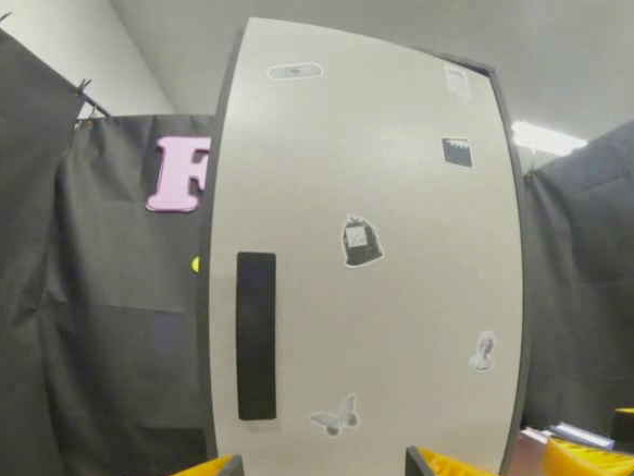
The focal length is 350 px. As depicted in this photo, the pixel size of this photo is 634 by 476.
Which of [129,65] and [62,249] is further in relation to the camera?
[129,65]

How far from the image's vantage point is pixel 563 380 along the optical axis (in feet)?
2.429

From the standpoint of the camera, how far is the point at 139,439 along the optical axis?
781 mm

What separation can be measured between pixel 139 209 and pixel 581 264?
1450mm

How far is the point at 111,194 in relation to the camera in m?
1.037

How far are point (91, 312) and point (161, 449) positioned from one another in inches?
20.47

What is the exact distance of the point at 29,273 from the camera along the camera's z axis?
0.790 meters

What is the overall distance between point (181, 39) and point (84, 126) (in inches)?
51.11

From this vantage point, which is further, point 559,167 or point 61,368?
point 559,167

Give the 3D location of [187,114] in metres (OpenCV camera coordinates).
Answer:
(-0.513, -0.569, 1.250)

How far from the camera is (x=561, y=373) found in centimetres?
75.5

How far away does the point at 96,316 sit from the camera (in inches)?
34.52

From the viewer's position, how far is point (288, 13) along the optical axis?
1701 millimetres

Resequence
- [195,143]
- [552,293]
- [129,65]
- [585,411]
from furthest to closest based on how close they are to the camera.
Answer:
[129,65], [195,143], [552,293], [585,411]

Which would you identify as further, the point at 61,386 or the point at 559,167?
the point at 559,167

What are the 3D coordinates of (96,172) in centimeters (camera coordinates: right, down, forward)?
(-78.0, -28.6, 104.3)

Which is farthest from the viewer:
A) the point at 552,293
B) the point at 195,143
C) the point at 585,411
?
the point at 195,143

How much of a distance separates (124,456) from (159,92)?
9.446 feet

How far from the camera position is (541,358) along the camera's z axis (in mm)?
811

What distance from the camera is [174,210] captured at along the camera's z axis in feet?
3.614

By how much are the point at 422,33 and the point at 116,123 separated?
5.879 ft

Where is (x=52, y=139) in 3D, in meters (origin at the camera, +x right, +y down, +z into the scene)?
(-0.940, -0.433, 0.938)

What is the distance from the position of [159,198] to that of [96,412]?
81.9 cm
